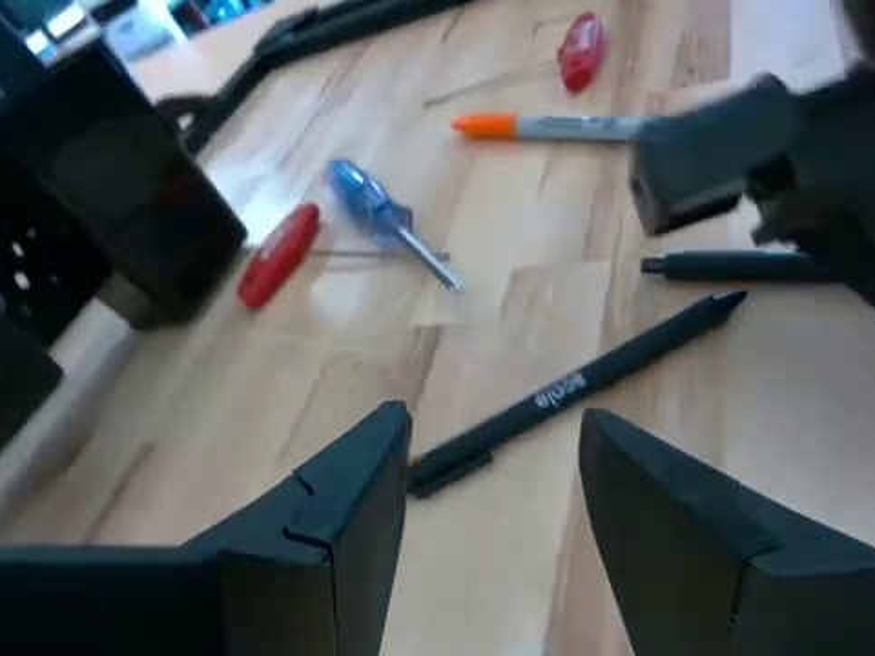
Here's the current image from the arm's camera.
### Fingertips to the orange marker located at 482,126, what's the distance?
approximately 278 mm

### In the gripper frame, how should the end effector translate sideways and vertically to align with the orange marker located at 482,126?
13 mm right, 51 mm up

